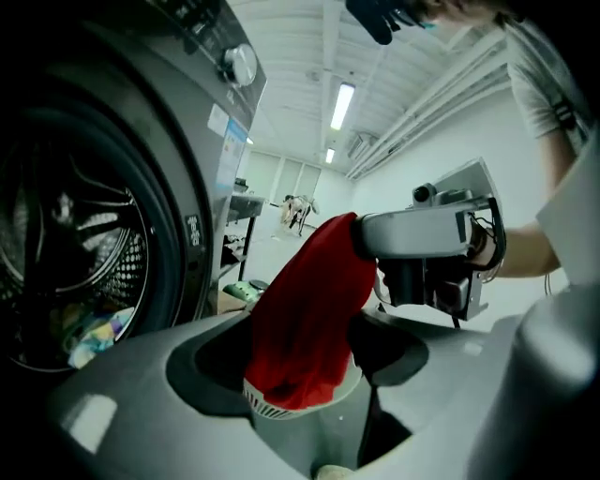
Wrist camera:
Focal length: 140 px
Input: Depth of pixel column 380, row 139 from the viewer? [centimetres] Just the number.
Output: 202.7
Input: How far from pixel column 216, row 246 is pixel column 205, row 190? [centimetres] Just the number.
Output: 11.4
Input: Need the farther of pixel column 225, row 149 and pixel column 411, row 315 from the camera.
Output: pixel column 411, row 315
Input: How much distance separates the camera from pixel column 205, row 190? [centimetres] Just the number.
Output: 16.9
Input: What depth does the camera see pixel column 352, row 155 at? [centimetres] Just the number.
Output: 320.3
Input: How much is the distance from pixel column 380, row 139 to pixel column 225, row 149? [centimetres] Just the number.
Output: 296.7
